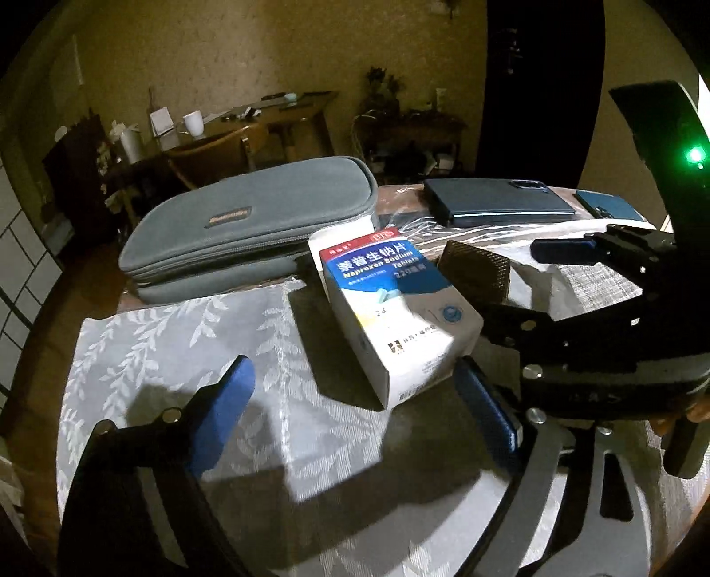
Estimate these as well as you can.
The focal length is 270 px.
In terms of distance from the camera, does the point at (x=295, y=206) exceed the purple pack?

I can't tell, because I don't see any purple pack.

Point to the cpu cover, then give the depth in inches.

I can't find the cpu cover in this picture.

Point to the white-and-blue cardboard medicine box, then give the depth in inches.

(x=400, y=320), 4.1 in

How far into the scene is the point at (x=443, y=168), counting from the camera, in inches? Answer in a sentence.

It's roughly 53.0 in from the lens.

